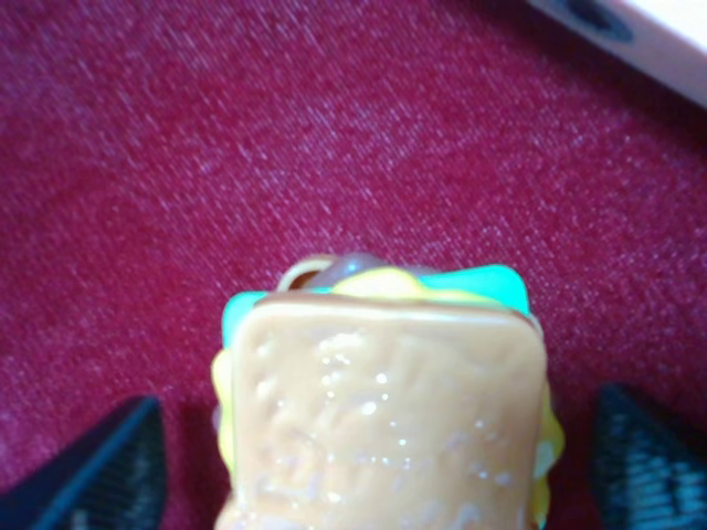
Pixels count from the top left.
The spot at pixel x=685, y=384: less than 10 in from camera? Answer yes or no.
Yes
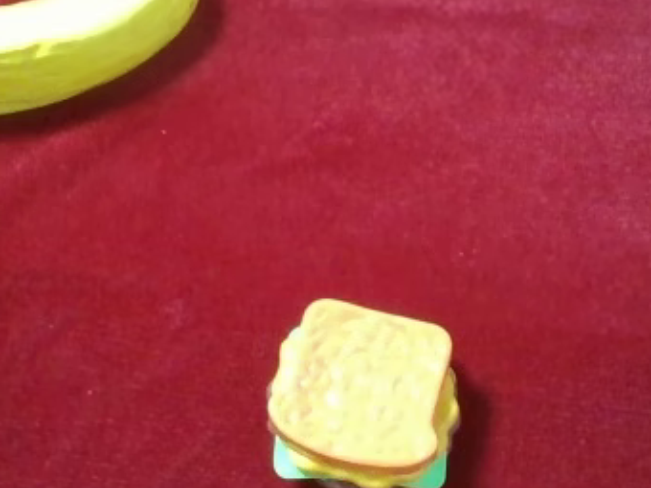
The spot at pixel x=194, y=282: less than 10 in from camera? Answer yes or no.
No
